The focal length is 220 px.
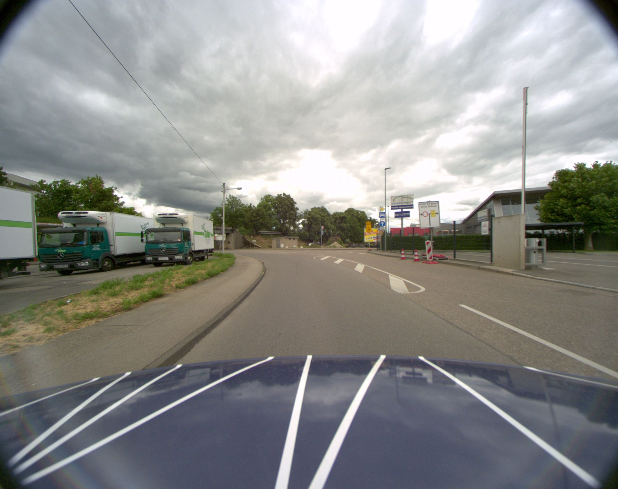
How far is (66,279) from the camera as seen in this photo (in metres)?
10.5

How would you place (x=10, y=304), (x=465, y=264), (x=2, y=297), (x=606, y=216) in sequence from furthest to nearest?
(x=606, y=216)
(x=465, y=264)
(x=2, y=297)
(x=10, y=304)

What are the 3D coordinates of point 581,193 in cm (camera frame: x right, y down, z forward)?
(2522, -495, 2020)

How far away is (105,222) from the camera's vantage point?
12.8m

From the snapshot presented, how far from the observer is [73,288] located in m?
8.22

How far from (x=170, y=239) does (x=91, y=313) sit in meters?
11.7

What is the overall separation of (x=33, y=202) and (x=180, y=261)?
642cm

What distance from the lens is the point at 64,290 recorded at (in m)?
7.89

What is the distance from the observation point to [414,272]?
10.4 metres

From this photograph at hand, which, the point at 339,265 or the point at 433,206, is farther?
the point at 339,265

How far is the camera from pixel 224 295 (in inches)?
260

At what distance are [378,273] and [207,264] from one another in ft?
35.3

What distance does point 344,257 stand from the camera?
21.0 m

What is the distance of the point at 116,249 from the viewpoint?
13.0 metres

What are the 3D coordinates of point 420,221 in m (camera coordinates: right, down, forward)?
(6.68, -1.55, 13.12)

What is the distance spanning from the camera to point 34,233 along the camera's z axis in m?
8.78

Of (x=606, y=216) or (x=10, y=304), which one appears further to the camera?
(x=606, y=216)

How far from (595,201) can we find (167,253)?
34881 millimetres

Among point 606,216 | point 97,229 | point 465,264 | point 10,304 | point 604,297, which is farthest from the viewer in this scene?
point 606,216

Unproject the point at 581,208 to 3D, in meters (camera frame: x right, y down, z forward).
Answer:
(24.82, -3.51, 19.84)

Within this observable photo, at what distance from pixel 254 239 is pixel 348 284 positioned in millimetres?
54225

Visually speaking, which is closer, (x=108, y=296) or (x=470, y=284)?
(x=108, y=296)

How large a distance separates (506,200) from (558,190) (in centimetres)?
1826
